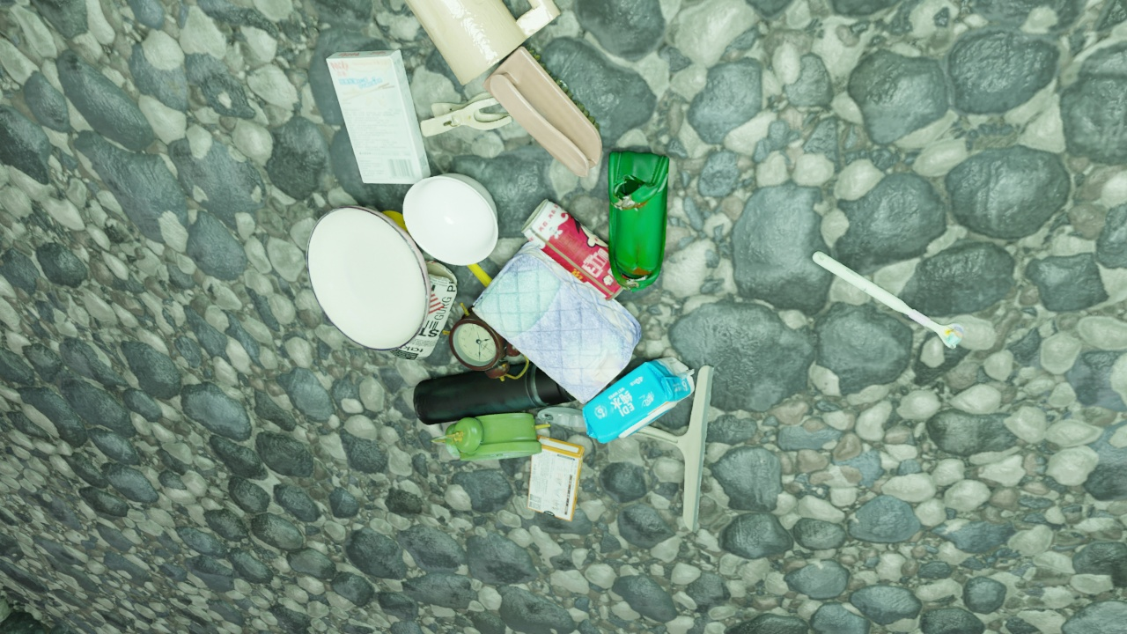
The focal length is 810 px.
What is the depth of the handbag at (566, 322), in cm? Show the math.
Edges: (501, 269), (622, 371)
Actual span across the view ~ 19.7 cm
Span in the image = sqrt((622 - 501)**2 + (371 - 269)**2) = 158 px
Depth = focal length * actual span / span in the image = 810 * 19.7 / 158 = 101.0 cm
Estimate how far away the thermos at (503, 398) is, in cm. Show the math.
Edges: (414, 410), (564, 389)
Actual span across the view ~ 21.3 cm
Span in the image = sqrt((564 - 414)**2 + (410 - 389)**2) = 151 px
Depth = focal length * actual span / span in the image = 810 * 21.3 / 151 = 114.3 cm
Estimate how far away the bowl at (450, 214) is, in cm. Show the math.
Edges: (403, 217), (497, 217)
Actual span across the view ~ 11.3 cm
Span in the image = 497 - 403 = 94 px
Depth = focal length * actual span / span in the image = 810 * 11.3 / 94 = 97.4 cm
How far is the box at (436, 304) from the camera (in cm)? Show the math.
Edges: (445, 266), (409, 359)
Actual span across the view ~ 13.6 cm
Span in the image = sqrt((445 - 409)**2 + (359 - 266)**2) = 100 px
Depth = focal length * actual span / span in the image = 810 * 13.6 / 100 = 110.2 cm
